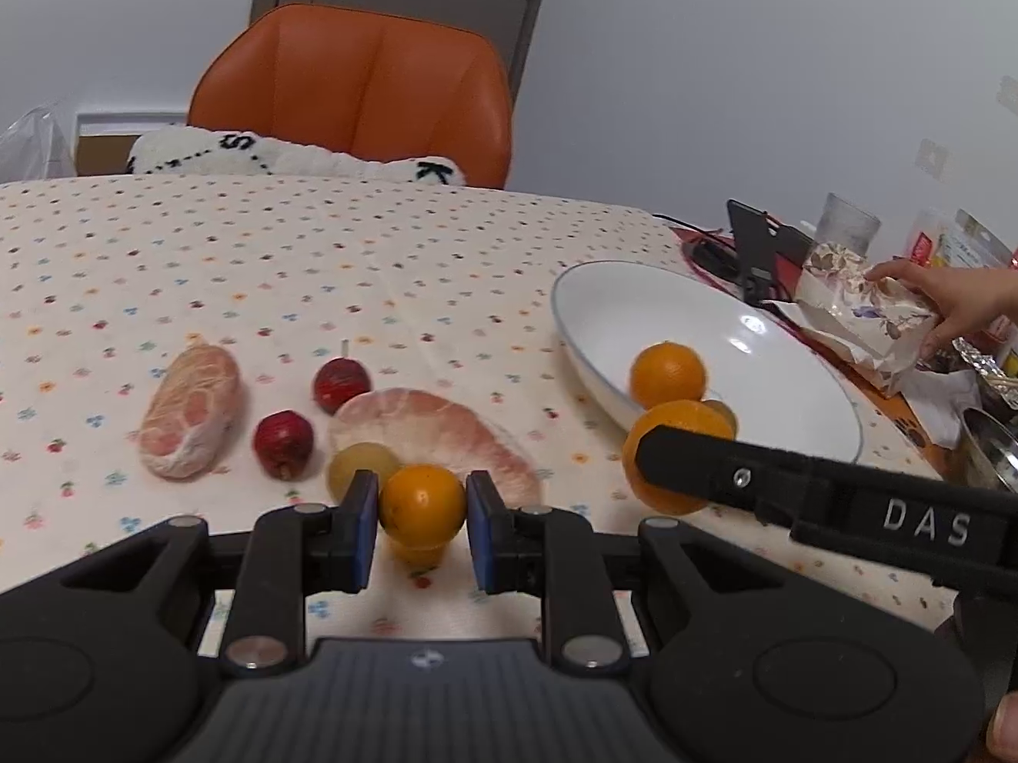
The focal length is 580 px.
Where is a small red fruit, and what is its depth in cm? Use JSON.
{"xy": [343, 378], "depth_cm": 24.5}
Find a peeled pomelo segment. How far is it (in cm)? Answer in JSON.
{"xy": [432, 430], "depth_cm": 22.9}
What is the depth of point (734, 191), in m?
1.04
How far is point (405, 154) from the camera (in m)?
0.81
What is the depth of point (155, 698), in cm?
4.8
